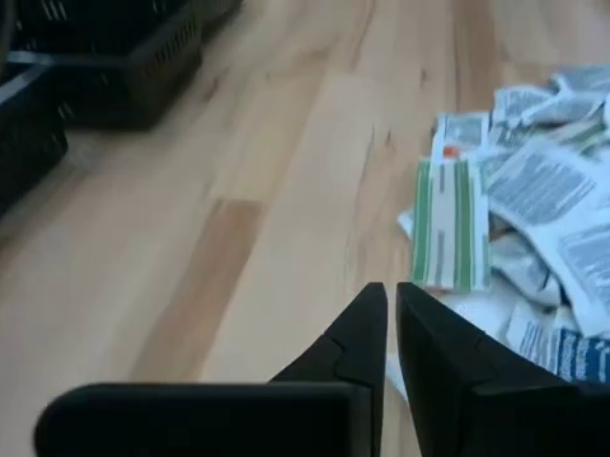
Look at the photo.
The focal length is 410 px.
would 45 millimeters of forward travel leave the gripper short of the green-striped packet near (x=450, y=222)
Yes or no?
Yes.
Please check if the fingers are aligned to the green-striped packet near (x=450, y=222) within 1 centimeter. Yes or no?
No.
